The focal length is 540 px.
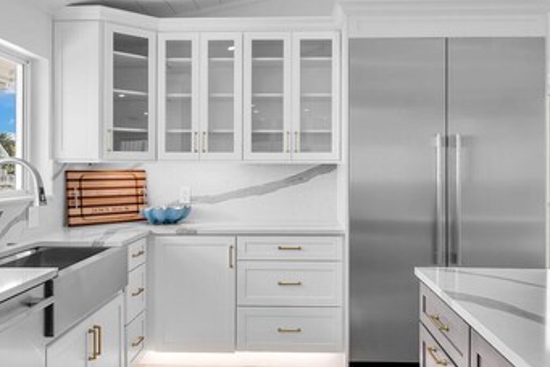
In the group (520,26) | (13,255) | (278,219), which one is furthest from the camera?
(278,219)

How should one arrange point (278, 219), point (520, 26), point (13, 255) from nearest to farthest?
point (13, 255), point (520, 26), point (278, 219)

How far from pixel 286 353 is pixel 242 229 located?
2.76 feet

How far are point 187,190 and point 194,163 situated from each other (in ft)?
0.70

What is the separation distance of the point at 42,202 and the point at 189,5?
201cm

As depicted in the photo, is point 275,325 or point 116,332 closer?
point 116,332

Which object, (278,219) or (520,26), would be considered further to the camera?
(278,219)

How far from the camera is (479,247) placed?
10.8ft

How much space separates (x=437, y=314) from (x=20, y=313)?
1377 mm

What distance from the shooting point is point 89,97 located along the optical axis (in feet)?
11.3

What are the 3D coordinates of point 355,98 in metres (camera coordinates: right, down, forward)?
(0.49, -0.52, 3.27)

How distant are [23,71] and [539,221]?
3284 mm

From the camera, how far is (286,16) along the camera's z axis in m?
3.85

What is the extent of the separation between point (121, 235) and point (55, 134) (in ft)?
2.89

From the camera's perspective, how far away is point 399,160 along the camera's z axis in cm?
327

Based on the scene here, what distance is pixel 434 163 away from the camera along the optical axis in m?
3.26

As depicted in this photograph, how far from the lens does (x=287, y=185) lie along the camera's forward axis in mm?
4006

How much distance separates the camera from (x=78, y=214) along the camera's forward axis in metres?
3.67

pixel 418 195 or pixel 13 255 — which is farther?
pixel 418 195

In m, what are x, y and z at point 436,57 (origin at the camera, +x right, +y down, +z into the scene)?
(0.98, -0.77, 3.25)

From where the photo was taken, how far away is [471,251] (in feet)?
10.8

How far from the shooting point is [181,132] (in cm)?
368

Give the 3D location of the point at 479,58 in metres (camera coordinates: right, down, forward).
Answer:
(1.24, -0.76, 3.24)
